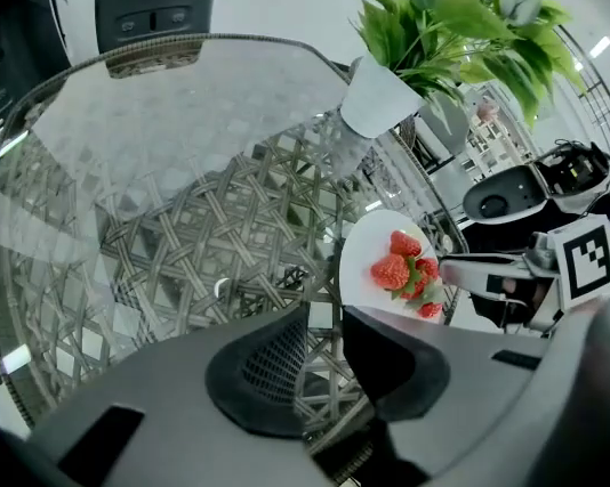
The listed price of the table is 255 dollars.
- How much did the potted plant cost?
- I can't tell from the photo.
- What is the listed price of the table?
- 255 dollars.
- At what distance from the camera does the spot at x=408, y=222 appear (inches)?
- ~7.2 in
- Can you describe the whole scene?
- A gripper with dark fingertips is over a glass-topped table with a woven pattern beneath the glass. Red strawberry-like fruit sits on a white plate, near a leafy green plant in a white pot. Another robotic gripper with a black-and-white square marker reaches in from the right.
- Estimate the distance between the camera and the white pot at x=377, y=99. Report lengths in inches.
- ~6.1 in
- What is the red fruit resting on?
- A white plate.
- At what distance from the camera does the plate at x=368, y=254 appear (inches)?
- ~6.2 in
